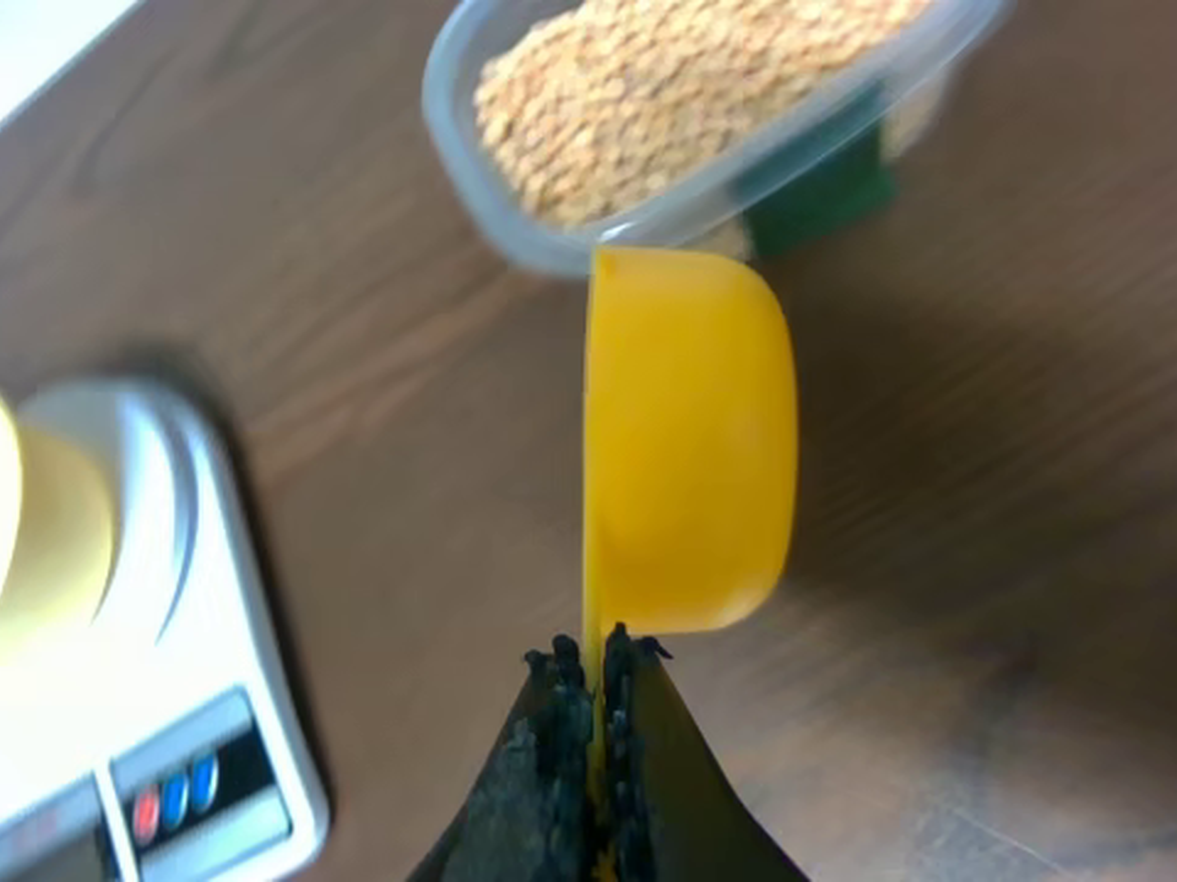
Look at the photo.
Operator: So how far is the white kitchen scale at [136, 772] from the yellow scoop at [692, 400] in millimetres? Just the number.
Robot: 278
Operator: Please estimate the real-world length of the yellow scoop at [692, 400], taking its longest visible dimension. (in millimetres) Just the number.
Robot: 56
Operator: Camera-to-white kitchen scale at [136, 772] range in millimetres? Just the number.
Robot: 283
